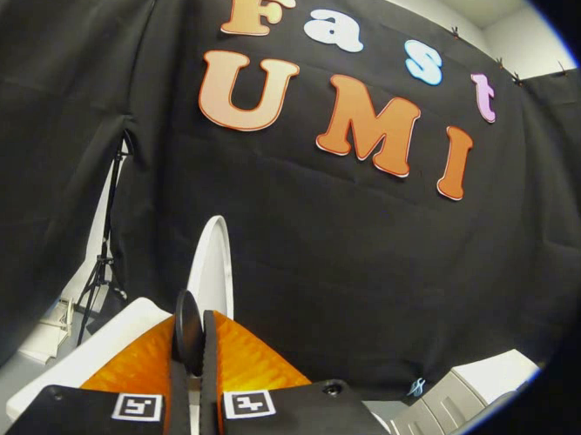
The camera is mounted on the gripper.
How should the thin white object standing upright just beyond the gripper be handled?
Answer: It should be held gently and steadily by its edge so that it does not slip or tip.
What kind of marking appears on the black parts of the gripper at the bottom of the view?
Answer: They bear square black-and-white fiducial markers.
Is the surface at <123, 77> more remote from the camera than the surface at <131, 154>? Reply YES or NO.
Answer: NO
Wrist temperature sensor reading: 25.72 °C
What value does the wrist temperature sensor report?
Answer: The wrist temperature sensor reports 25.72 °C.
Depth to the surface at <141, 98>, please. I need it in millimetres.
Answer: roughly 924 millimeters
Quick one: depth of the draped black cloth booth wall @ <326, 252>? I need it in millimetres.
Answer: roughly 1120 millimeters
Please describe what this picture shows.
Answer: A gripper with orange fingers is seen in front of a black cloth backdrop bearing colourful letters, with white objects nearby.
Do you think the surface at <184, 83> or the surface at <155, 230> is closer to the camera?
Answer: the surface at <184, 83>
